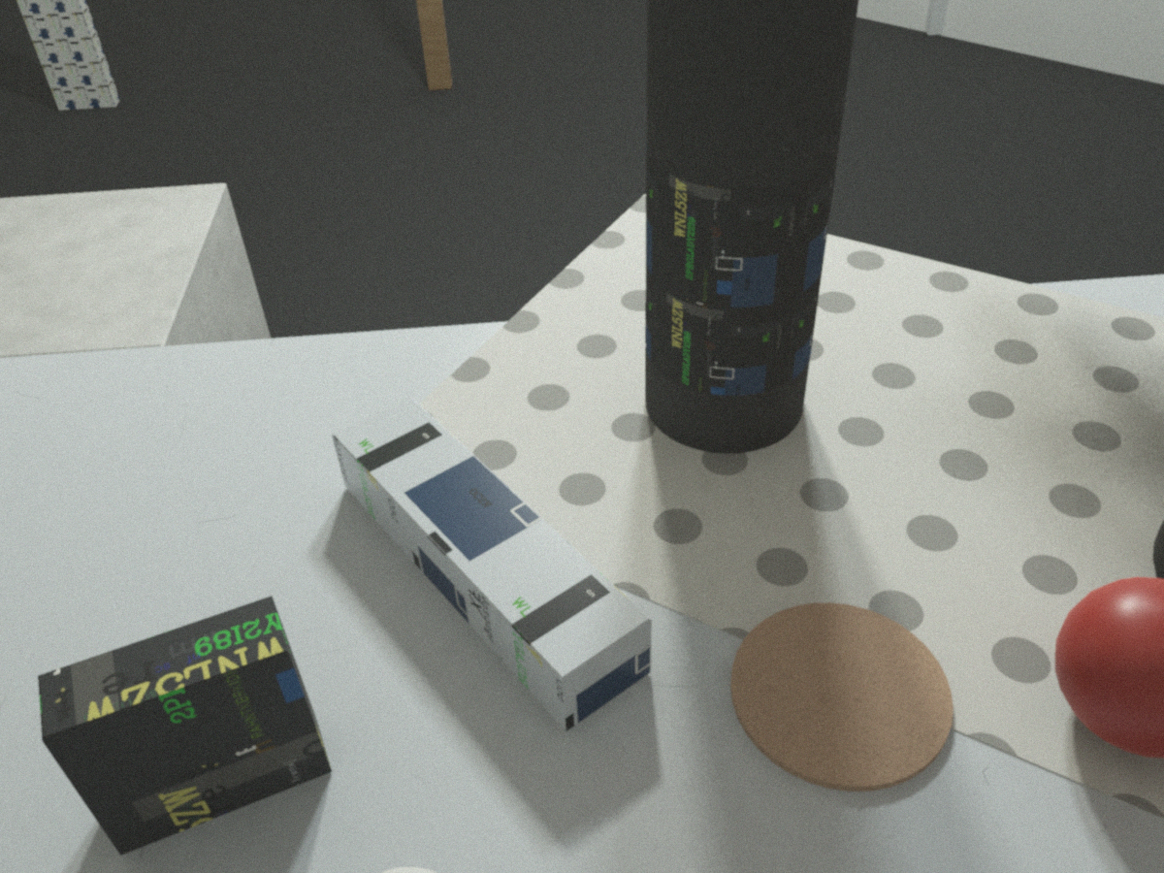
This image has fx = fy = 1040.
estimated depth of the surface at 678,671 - 45.1 centimeters
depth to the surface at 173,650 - 36.9 centimeters
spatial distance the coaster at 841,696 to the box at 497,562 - 15.5 centimeters
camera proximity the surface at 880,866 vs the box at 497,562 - the surface at 880,866
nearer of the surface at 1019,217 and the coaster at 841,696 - the coaster at 841,696
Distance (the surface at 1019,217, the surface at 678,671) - 229.9 centimeters
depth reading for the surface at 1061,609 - 46.7 centimeters
